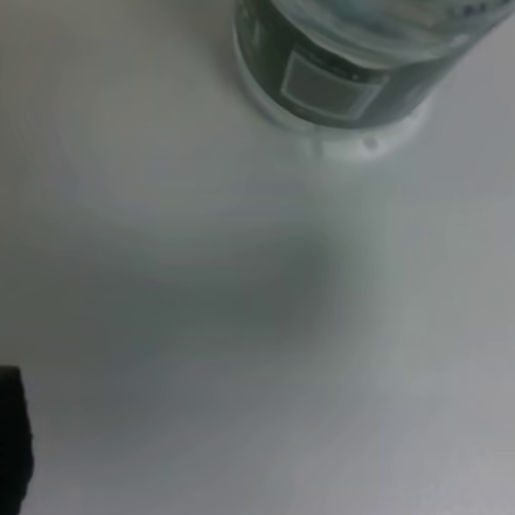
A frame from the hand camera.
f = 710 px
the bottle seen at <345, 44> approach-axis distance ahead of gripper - 37 mm.
